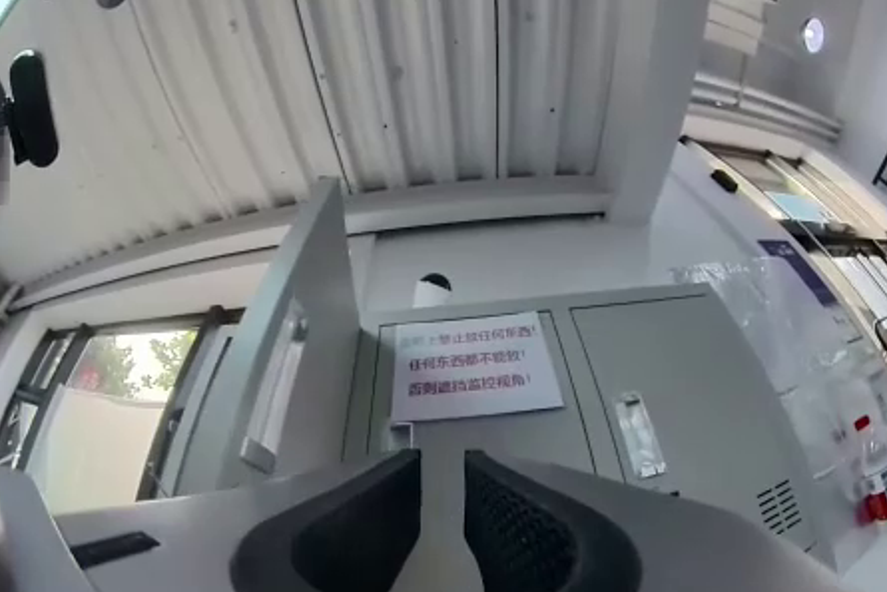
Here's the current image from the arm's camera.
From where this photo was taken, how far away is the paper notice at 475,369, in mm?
389 mm
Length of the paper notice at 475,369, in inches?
8.4 in
